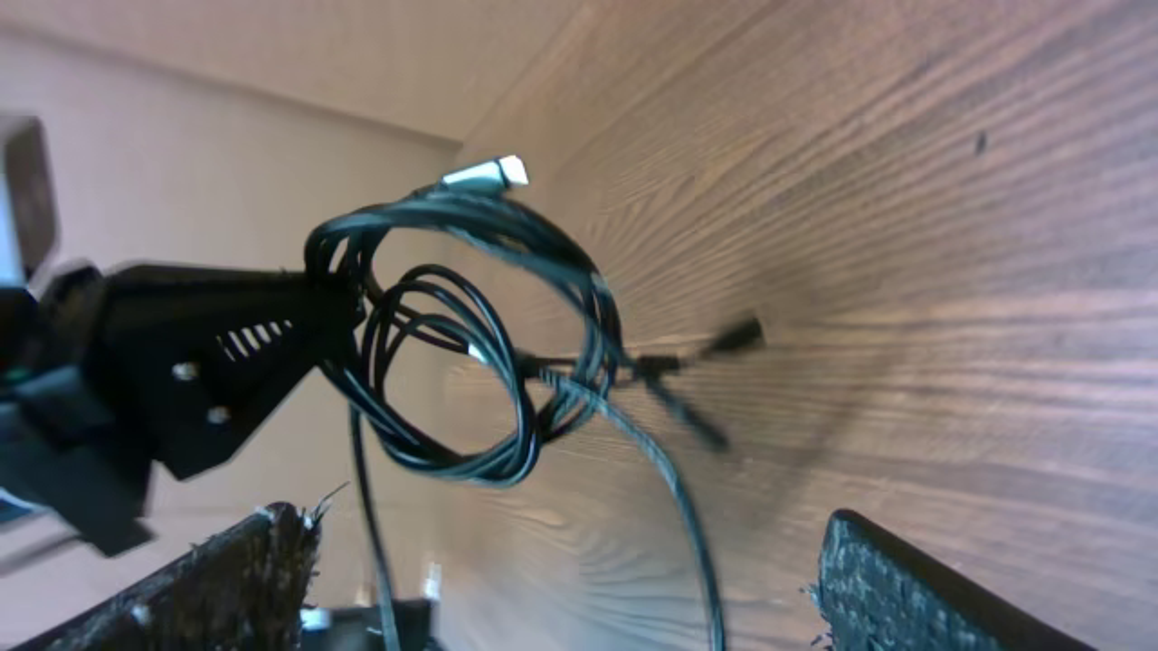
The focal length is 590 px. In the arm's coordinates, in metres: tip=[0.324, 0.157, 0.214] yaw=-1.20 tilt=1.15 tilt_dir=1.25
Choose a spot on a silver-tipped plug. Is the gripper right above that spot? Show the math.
Silver-tipped plug: pixel (496, 174)
Going straight down, the gripper lands at: (1136, 486)
Gap right in the image ≈ -0.077 m
Gap up in the image ≈ 0.097 m
Image right, in the arm's axes = (cos(yaw), sin(yaw)) = (cos(-1.20), sin(-1.20)) = (0.362, -0.932)
Image up, in the arm's axes = (-sin(yaw), cos(yaw)) = (0.932, 0.362)
Move = gap right · image right + gap up · image up = -0.077 · (0.362, -0.932) + 0.097 · (0.932, 0.362) = (0.063, 0.107) m
Target = tip + move = (0.324, 0.157) + (0.063, 0.107) = (0.387, 0.264) m
Length of the move = √(0.063² + 0.107²) = 0.124 m
Lined up (within 0.02 m)? 0.124 ≥ 0.02, so no
